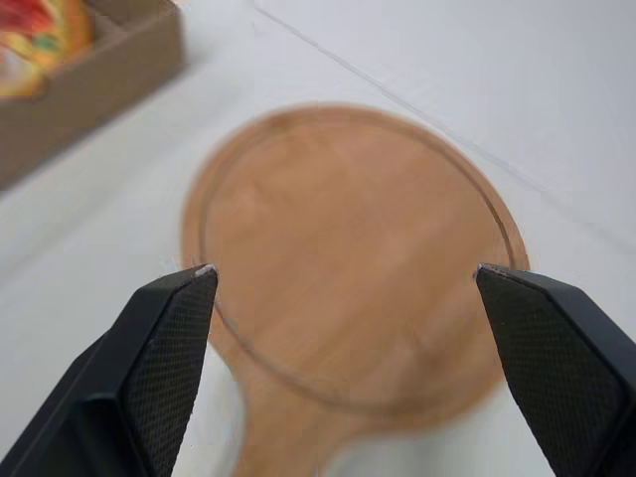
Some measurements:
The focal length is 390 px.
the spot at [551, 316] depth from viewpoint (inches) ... 2.8
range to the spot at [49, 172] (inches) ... 8.1
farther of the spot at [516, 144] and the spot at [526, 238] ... spot at [516, 144]
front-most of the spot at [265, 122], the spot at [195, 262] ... spot at [195, 262]
